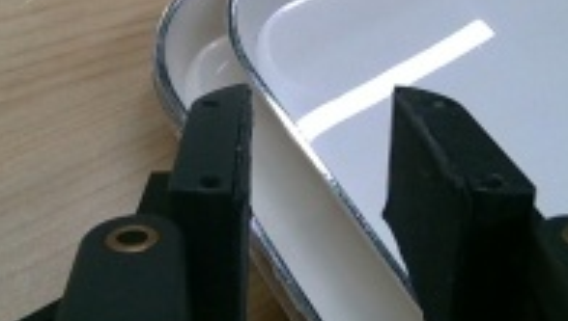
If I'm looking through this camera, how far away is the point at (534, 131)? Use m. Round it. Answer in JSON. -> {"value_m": 0.18}
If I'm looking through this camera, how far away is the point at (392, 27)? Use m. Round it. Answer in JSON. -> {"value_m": 0.19}
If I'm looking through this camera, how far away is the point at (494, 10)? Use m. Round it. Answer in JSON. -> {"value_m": 0.20}
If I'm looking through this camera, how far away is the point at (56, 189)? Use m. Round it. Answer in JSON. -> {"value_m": 0.14}
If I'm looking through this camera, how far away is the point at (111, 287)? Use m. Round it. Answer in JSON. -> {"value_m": 0.06}
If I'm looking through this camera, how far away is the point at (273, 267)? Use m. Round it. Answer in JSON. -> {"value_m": 0.11}
